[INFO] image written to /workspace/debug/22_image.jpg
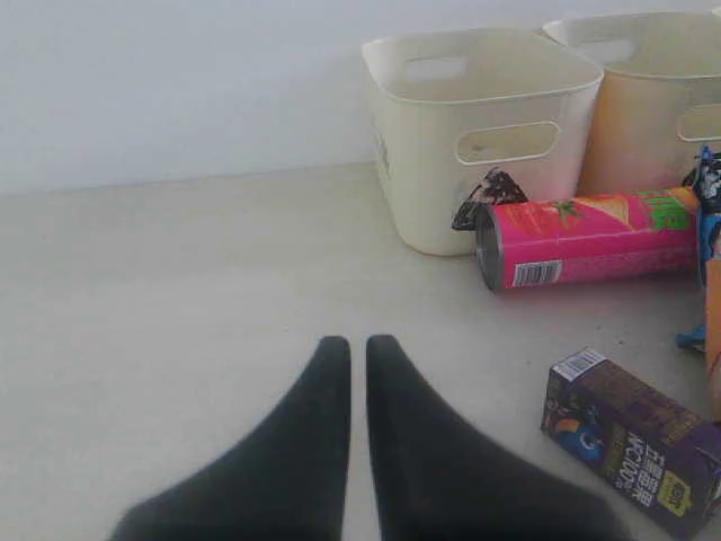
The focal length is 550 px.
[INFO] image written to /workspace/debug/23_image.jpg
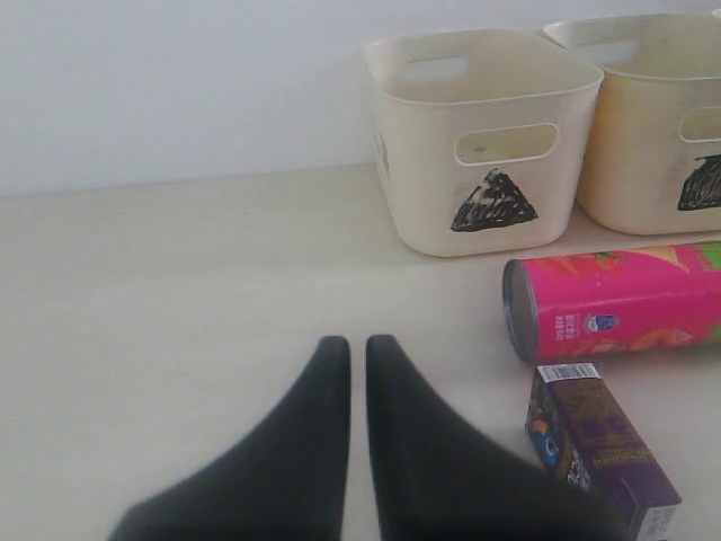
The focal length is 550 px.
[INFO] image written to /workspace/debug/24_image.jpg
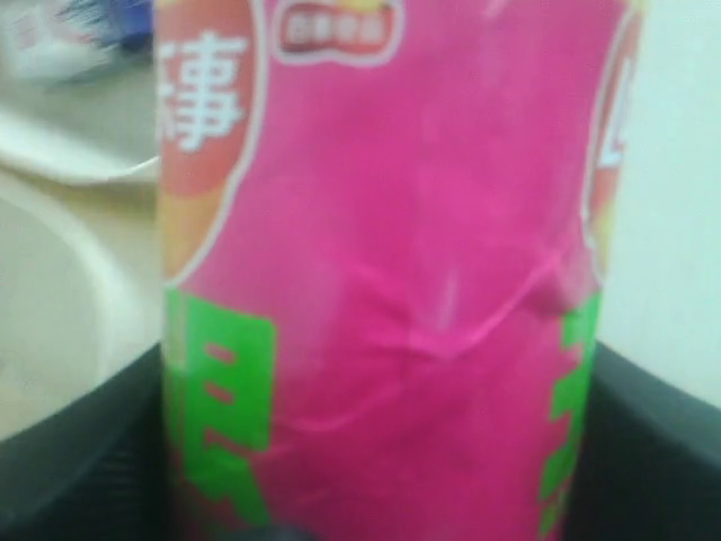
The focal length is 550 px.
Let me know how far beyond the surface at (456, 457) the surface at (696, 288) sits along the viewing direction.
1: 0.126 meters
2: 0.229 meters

2

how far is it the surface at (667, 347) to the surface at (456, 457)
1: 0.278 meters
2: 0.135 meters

1

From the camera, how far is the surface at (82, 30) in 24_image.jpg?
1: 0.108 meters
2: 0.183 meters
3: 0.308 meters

3

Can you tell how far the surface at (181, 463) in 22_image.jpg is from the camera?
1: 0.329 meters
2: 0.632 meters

1

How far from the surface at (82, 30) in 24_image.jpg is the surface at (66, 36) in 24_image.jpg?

0.010 meters

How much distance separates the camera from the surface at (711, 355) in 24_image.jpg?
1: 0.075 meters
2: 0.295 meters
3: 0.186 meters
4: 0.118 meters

2

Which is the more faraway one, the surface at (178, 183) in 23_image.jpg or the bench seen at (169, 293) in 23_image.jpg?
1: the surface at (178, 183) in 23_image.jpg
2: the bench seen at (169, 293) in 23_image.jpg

1

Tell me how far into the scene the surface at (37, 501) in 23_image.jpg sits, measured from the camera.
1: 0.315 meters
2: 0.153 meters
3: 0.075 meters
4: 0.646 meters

1

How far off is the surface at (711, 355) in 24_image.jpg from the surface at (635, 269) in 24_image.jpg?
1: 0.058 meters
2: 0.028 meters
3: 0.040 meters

1

